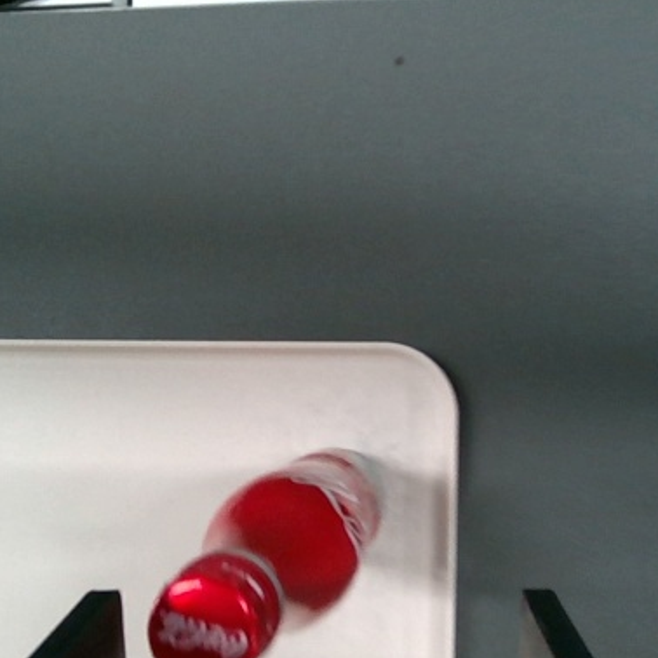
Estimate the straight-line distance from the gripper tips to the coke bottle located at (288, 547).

About 0.048 meters straight-line.

